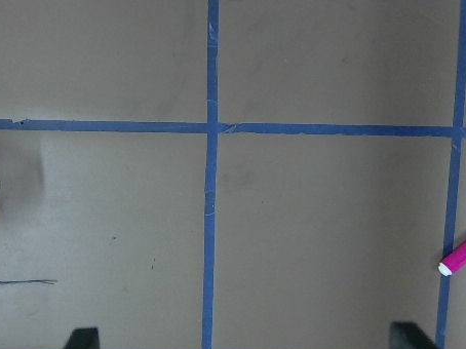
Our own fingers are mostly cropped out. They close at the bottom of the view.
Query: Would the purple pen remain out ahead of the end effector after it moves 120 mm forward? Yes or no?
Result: yes
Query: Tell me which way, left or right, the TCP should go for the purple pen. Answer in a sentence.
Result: Relative to the end effector, the purple pen falls on the right.
